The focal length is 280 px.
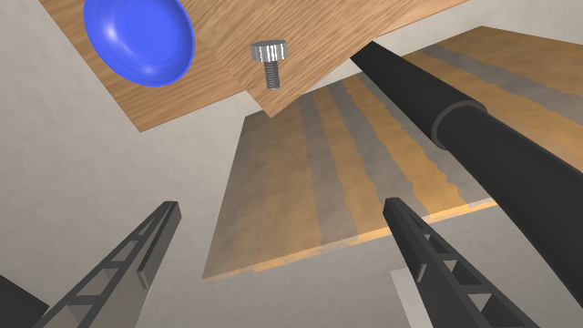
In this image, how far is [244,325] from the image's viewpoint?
2001 mm

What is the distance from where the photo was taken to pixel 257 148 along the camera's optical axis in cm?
84.5

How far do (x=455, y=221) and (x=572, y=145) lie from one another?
3.954 feet

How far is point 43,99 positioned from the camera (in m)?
1.062

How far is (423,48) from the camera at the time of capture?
100.3 cm

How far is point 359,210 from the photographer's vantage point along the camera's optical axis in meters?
0.493

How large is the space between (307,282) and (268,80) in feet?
5.338

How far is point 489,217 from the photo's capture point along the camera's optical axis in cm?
149.2

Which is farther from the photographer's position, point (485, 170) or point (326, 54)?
point (326, 54)

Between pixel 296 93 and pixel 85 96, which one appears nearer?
pixel 296 93

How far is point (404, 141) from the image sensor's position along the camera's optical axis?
23.74 inches

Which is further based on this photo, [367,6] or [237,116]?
[237,116]

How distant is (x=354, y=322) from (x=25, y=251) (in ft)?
6.904

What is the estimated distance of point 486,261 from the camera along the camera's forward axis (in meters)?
1.701

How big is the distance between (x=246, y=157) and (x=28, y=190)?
1199 millimetres

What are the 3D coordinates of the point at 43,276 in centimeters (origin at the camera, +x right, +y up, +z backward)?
(-146.6, -66.4, -162.6)

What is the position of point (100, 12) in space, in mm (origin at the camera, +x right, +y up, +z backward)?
(-239, 190, -344)

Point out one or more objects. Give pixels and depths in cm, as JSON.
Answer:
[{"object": "bowl", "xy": [141, 38], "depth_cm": 37.3}, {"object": "bolt", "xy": [269, 55], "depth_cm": 35.0}]
